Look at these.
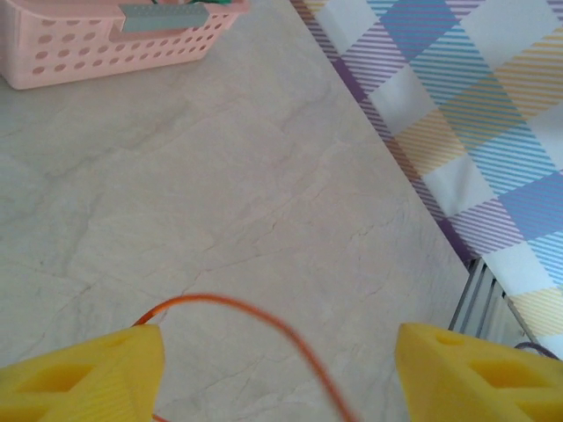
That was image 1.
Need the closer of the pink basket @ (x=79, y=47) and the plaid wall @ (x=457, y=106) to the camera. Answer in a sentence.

Pretty sure it's the pink basket.

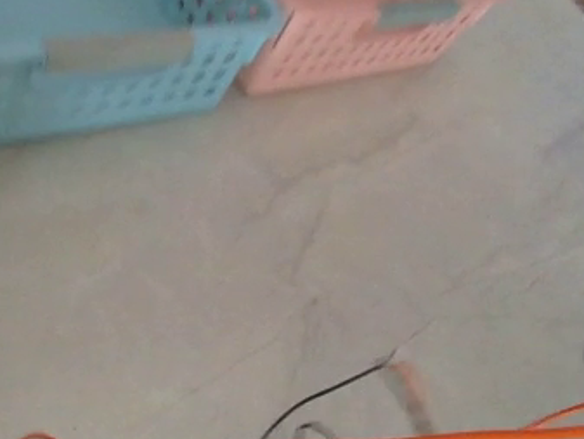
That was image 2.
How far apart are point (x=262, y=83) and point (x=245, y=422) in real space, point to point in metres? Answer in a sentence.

It comes to 0.223 metres.

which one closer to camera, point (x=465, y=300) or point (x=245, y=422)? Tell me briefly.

point (x=245, y=422)

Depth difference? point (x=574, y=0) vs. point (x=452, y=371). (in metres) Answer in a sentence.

Point (x=574, y=0) is 0.340 metres farther back.

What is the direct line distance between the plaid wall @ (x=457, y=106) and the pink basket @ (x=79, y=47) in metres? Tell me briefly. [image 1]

Looks like 0.528 metres.

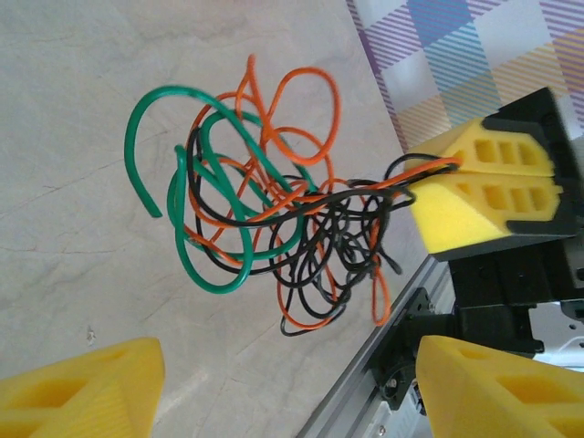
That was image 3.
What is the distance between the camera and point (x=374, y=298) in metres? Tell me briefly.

About 0.447 metres.

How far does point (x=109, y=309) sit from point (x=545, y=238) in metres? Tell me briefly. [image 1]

Estimated: 0.622 metres.

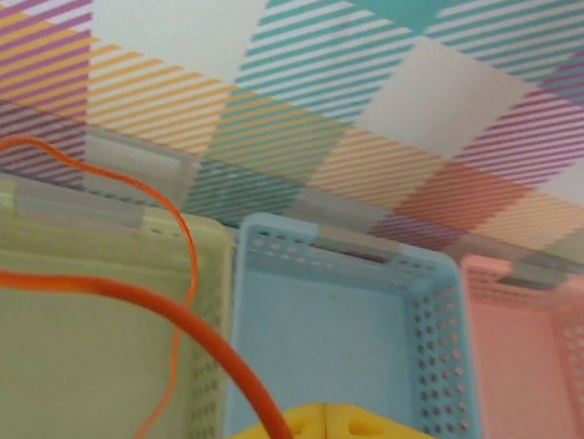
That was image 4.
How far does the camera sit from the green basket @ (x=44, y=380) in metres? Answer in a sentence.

I'd say 0.353 metres.

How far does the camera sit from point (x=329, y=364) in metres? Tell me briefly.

Somewhere near 0.437 metres.

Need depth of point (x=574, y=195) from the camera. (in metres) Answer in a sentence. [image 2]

I'd say 0.564 metres.

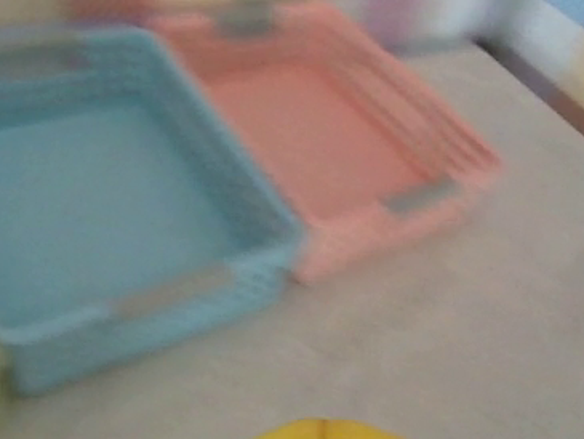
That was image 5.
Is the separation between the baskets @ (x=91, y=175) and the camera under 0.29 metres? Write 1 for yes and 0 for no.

0

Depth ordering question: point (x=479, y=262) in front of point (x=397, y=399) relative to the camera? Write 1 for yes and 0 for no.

0

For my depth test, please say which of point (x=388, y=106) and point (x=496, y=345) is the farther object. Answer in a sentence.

Point (x=388, y=106) is further away.

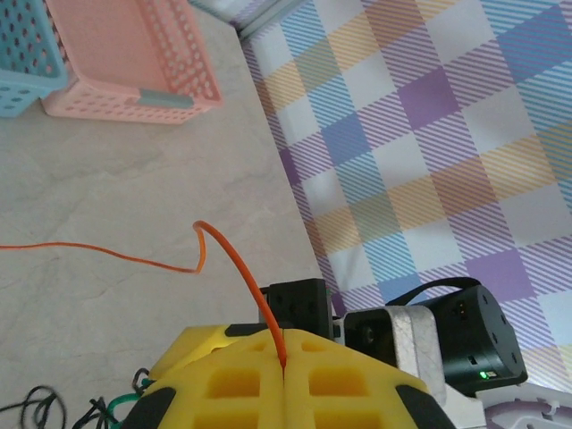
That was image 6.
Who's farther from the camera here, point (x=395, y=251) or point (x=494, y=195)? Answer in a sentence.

Point (x=395, y=251) is more distant.

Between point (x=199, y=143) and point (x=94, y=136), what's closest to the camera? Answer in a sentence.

Point (x=94, y=136) is closer.

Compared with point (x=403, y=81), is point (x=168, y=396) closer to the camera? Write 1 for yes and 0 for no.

1

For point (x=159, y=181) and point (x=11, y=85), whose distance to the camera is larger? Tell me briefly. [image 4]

Point (x=159, y=181).

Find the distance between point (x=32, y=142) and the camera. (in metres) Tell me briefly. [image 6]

Estimated at 0.342 metres.

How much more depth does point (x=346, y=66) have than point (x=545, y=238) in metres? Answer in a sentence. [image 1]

Point (x=346, y=66) is 0.088 metres farther back.

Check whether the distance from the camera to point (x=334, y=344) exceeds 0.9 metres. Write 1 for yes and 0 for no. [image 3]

0

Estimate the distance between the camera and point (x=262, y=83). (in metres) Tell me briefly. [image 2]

Looks like 0.454 metres.

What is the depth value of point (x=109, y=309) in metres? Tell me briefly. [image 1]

0.228 metres or so.

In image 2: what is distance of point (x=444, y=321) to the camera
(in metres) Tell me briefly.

Approximately 0.432 metres.

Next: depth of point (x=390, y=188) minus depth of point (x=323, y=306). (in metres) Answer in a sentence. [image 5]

It's 0.110 metres deeper.

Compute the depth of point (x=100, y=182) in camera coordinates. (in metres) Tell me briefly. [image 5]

Roughly 0.553 metres from the viewpoint.

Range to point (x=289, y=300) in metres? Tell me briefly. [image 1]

Around 0.319 metres.

